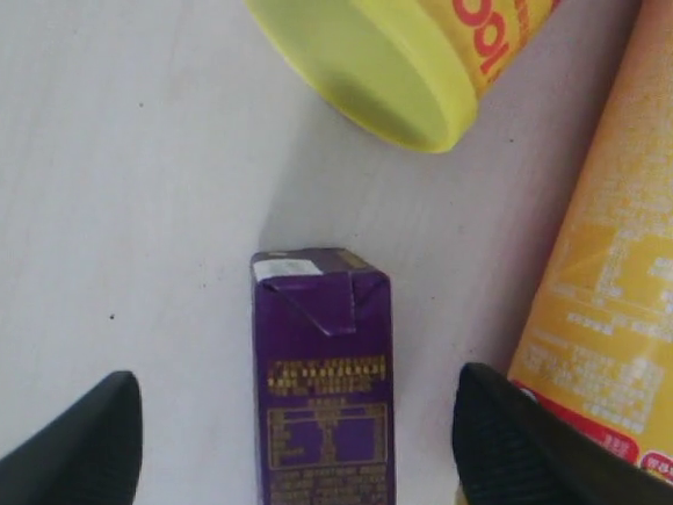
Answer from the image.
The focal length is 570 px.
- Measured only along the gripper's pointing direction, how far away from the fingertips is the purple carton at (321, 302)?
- Projected onto the approach axis, the distance from the fingertips to the purple carton at (321, 302) comes to 0.016 meters.
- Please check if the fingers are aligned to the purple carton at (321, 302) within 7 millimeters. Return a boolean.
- False
